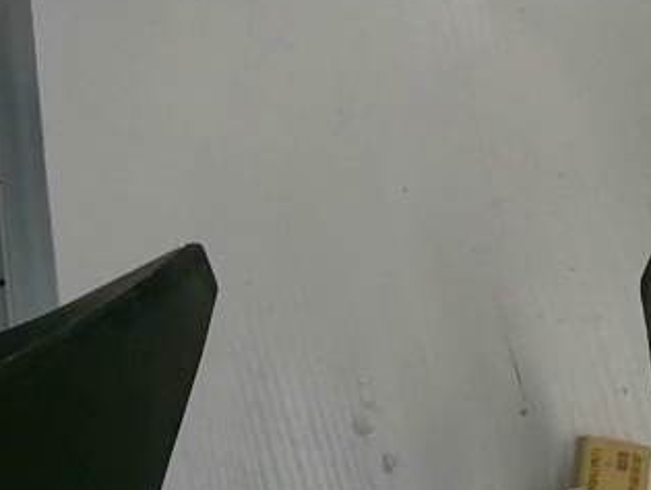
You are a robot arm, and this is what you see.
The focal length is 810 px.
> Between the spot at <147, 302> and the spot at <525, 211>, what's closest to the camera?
spot at <147, 302>
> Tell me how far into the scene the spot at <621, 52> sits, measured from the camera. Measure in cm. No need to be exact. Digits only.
29
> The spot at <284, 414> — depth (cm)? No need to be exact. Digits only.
29
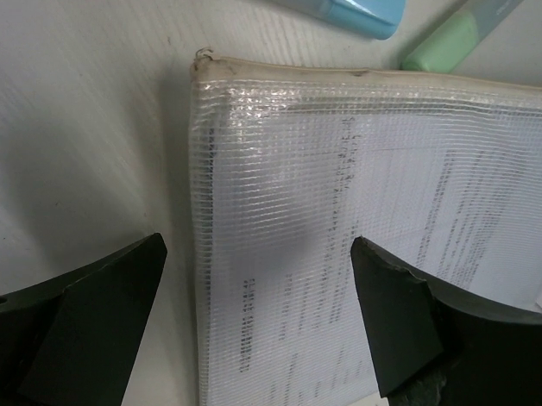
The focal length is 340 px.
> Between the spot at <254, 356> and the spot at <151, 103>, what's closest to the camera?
spot at <151, 103>
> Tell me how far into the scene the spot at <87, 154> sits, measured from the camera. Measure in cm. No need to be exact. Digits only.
13
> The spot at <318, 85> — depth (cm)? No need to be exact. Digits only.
14
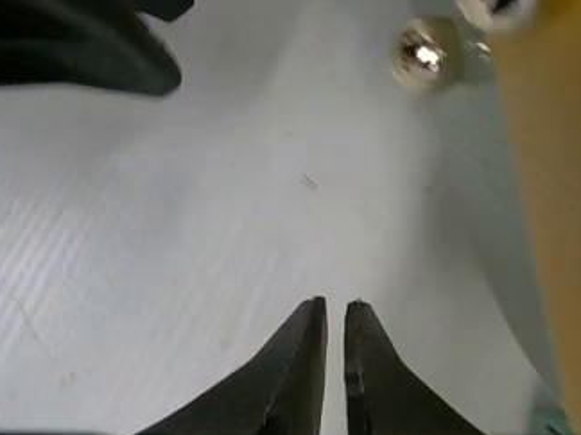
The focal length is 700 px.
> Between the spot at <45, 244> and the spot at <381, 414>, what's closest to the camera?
spot at <381, 414>
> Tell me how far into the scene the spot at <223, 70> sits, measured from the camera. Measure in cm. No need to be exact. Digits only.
26
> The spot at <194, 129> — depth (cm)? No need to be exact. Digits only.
26
